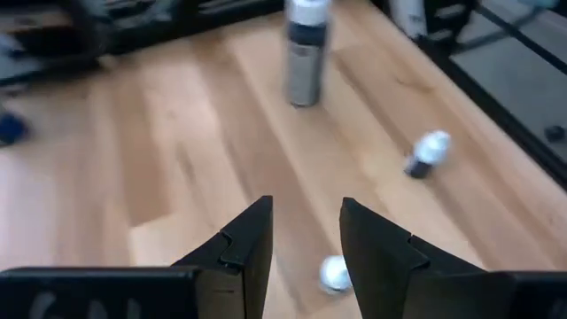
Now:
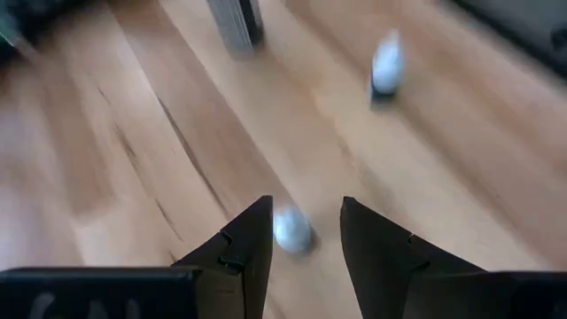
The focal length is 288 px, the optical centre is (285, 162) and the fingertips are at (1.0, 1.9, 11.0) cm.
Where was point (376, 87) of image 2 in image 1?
[417, 165]
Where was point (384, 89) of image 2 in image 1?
[422, 168]
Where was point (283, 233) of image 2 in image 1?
[325, 279]
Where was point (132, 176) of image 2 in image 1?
[188, 194]
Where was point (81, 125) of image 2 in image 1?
[147, 137]
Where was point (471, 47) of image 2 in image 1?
[497, 143]
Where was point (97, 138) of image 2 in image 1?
[161, 152]
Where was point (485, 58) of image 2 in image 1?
[508, 156]
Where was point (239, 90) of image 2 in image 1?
[294, 137]
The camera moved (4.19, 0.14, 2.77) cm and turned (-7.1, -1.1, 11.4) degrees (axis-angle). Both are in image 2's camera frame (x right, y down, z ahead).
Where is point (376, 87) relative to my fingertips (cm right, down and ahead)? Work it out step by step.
In image 1: (417, 165)
Lens distortion: small
Corrected for the turn = (417, 165) rotated by (7.1, 1.1, -11.4) degrees = (420, 102)
Parallax in x = 420 - 376 = 44 px
Pixels from centre = 420 - 285 = 135 px
Depth = (focal length * move right - pixels from centre * move ahead) / parallax = (288 * 4.19 - 135 * 2.77) / 44 = (1206.72 - 373.95) / 44 = 832.77 / 44 = 18.9 cm
Right of the camera = (x - centre x) * depth / focal length = (376 - 285) * 18.9 / 288 = 6.0 cm
Down from the camera = (y - centre y) * depth / focal length = (87 - 162) * 18.9 / 288 = -4.9 cm
From the fingertips = (right, down, depth) - fingertips = (6.0, -4.9, 18.9) - (1.0, 1.9, 11.0) = (5.0, -6.8, 7.9) cm
Would the fingertips close on that exact spot? no
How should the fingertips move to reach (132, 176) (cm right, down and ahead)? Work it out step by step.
In image 1: (188, 194)
Lens distortion: small
Corrected for the turn = (188, 194) rotated by (7.1, 1.1, -11.4) degrees = (200, 176)
Parallax in x = 200 - 132 = 68 px
Pixels from centre = 200 - 285 = -85 px
Depth = (focal length * move right - pixels from centre * move ahead) / parallax = (288 * 4.19 - (-85) * 2.77) / 68 = (1206.72 - (-235.45)) / 68 = 1442.17 / 68 = 21.2 cm
Right of the camera ≈ -11.4 cm
Down from the camera ≈ 1.1 cm
From the fingertips = (right, down, depth) - fingertips = (-11.4, 1.1, 21.2) - (1.0, 1.9, 11.0) = (-12.4, -0.8, 10.2) cm
Would the fingertips close on that exact spot? no
